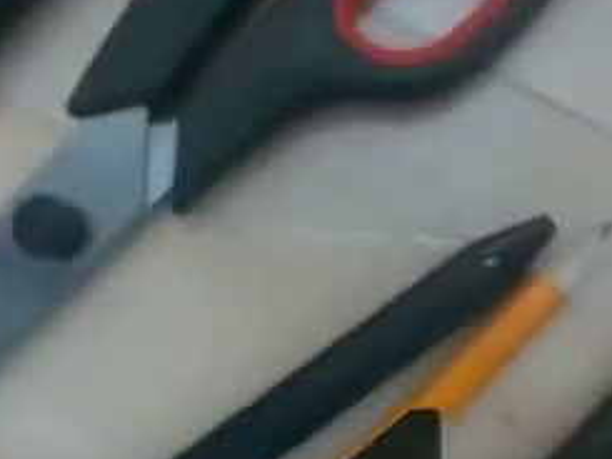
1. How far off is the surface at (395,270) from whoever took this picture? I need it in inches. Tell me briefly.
Around 5.2 inches.
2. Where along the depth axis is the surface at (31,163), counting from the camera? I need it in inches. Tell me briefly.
The depth is 5.6 inches.
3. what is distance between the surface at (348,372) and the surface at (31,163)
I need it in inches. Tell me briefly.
Roughly 2.4 inches in a straight line.
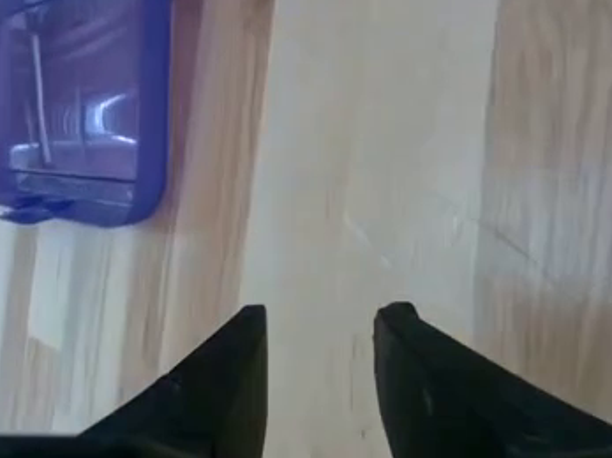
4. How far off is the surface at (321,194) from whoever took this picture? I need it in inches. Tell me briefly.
Around 7.6 inches.
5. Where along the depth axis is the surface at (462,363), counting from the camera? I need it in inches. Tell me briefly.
The depth is 3.2 inches.
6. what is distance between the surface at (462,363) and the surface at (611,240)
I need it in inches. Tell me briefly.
Roughly 3.0 inches in a straight line.
